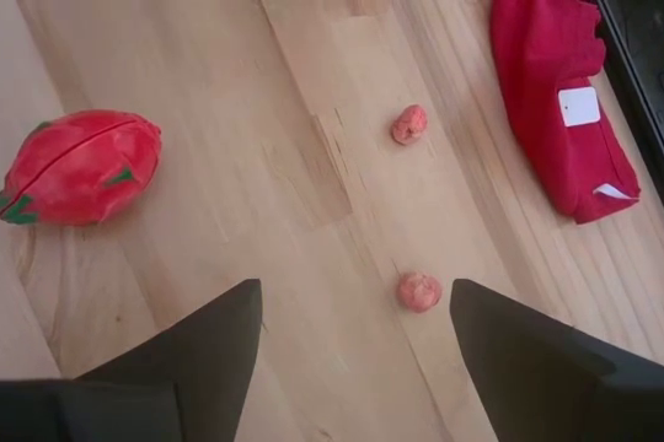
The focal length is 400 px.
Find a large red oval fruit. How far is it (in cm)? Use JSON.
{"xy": [86, 161], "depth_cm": 16.7}
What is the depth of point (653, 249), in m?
0.431
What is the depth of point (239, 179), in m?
0.242
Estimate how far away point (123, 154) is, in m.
0.176
